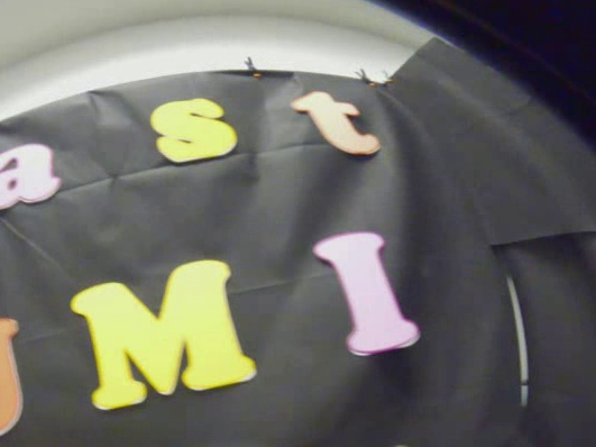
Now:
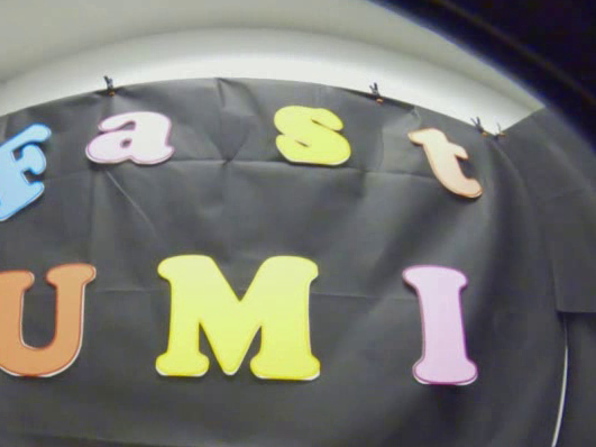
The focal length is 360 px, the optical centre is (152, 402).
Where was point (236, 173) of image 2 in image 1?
[125, 189]
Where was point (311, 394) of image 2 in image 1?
[253, 393]
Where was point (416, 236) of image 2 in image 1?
[321, 207]
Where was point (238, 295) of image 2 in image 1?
[155, 314]
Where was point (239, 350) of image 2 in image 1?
[170, 369]
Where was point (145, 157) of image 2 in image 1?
[34, 195]
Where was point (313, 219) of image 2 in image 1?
[212, 217]
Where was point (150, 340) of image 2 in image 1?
[83, 379]
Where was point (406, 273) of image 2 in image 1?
[318, 248]
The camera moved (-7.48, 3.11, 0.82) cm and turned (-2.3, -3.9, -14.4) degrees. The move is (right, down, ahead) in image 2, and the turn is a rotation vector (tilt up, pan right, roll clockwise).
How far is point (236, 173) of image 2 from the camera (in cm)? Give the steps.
In image 1: (125, 189)
Lens distortion: too large to triangulate
Estimated depth ~ 70.3 cm
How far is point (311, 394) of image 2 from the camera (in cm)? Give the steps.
In image 1: (253, 393)
Lens distortion: too large to triangulate
Estimated depth ~ 70.9 cm
